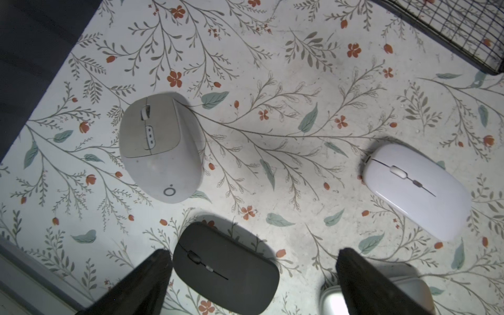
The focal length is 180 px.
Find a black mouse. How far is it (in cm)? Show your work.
Location: (226, 269)
Edge pixels: (177, 244), (272, 299)
Size in pixels = sqrt((272 - 177)^2 + (299 - 244)^2) = 110 px
Physical size: about 10.9 cm
Depth = focal length * physical size / size in pixels = 180 * 10.9 / 110 = 17.8 cm
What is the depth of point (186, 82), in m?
0.20
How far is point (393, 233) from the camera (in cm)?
19.0
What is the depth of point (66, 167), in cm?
20.1
